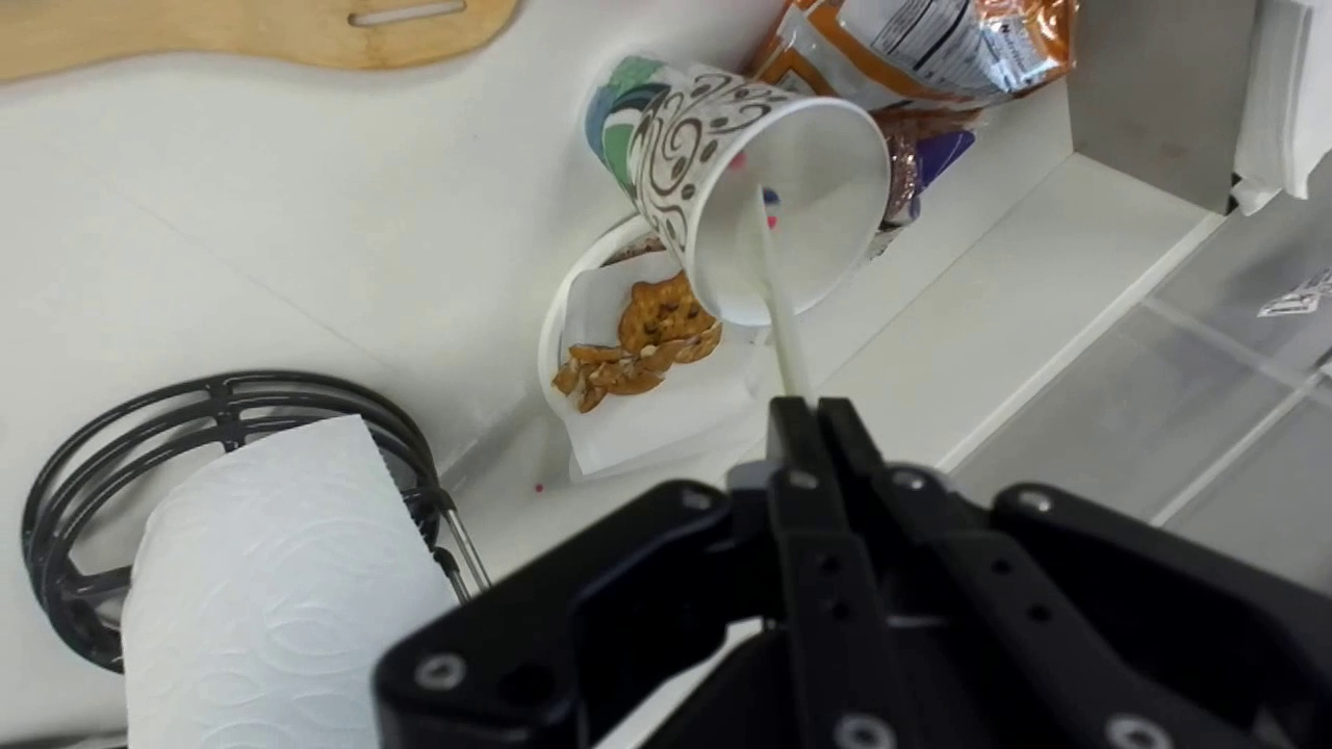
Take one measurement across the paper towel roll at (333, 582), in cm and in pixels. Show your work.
Actual size ≈ 12.1 cm
Edge pixels: (130, 582), (451, 582)
Apparent size = 451 - 130 = 321 px
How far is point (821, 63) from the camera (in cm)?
33.8
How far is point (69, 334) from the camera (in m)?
0.28
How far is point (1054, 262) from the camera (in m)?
0.51
